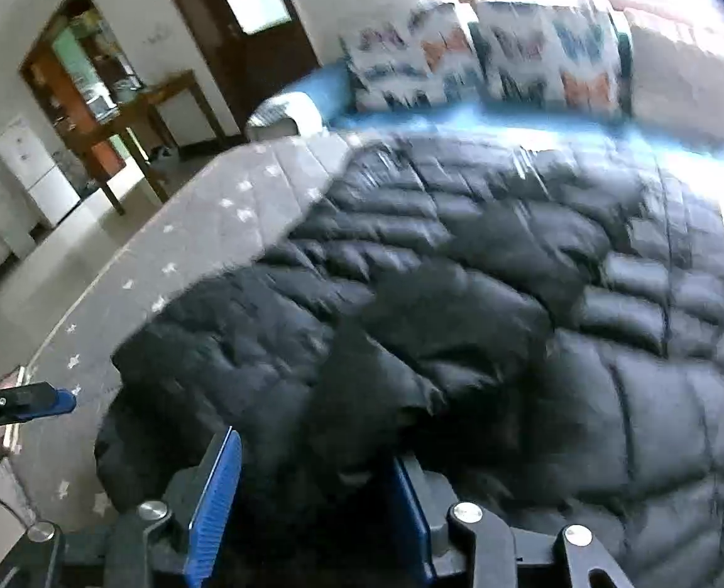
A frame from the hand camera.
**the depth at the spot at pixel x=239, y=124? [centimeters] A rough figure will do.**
Roughly 297 centimeters.

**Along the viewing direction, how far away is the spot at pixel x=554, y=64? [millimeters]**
It's 1340 millimeters away.

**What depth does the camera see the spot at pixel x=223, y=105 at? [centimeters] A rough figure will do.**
Depth: 285 centimeters.

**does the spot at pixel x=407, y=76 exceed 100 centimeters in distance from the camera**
Yes

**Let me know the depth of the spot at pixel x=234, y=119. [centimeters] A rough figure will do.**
293 centimeters.

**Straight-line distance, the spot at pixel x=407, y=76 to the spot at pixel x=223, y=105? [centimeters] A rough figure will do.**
Just about 182 centimeters.

